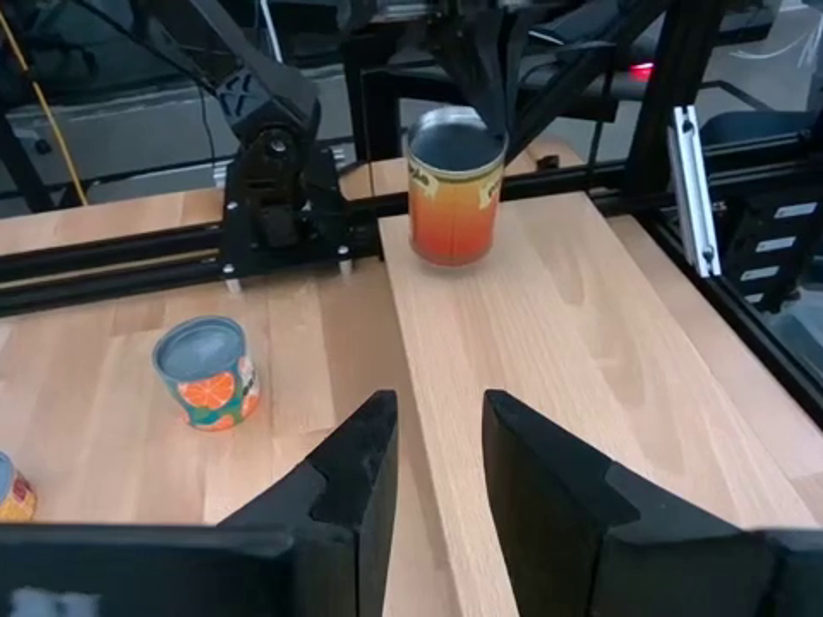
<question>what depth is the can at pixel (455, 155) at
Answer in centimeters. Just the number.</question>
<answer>36.6</answer>
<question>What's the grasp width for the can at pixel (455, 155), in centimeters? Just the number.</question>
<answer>6.1</answer>
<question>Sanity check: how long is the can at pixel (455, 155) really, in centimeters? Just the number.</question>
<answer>11.2</answer>
